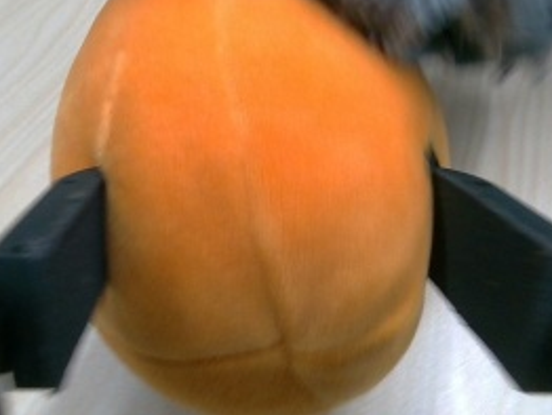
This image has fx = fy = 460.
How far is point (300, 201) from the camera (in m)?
0.078
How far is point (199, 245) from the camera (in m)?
0.080
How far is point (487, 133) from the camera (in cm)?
22.1
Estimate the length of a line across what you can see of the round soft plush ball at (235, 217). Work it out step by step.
Actual size ≈ 8.3 cm
Edge pixels: (158, 388), (327, 13)
Size in the image = sqrt((327 - 158)^2 + (388 - 13)^2) = 411 px
